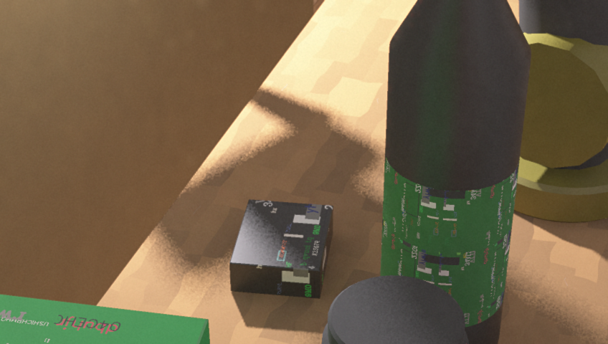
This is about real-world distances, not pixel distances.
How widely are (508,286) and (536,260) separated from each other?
1.61 inches

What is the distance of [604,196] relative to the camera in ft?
3.175

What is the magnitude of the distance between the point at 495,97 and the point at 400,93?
5.9cm

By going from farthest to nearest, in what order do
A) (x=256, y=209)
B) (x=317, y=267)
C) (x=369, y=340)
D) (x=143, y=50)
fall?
(x=143, y=50) → (x=256, y=209) → (x=317, y=267) → (x=369, y=340)

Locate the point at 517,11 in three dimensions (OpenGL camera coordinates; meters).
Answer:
(0.231, 0.174, -1.299)

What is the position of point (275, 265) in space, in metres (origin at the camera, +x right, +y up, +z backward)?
(-0.021, -0.070, -0.895)

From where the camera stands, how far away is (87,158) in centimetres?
143.7

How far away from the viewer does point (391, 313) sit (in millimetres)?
711

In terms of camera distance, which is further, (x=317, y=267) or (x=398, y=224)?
(x=317, y=267)

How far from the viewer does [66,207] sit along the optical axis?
4.617 feet

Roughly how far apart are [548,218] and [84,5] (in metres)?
0.630

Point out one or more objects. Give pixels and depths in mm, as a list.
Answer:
- box [282,249]: 911 mm

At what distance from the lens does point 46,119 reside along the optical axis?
52.15 inches

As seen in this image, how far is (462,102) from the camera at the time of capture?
2.351 ft

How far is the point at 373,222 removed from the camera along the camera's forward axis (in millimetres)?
985

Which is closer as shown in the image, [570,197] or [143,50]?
[570,197]

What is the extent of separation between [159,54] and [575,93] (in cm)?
77.7

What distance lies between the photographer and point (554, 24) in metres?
0.921
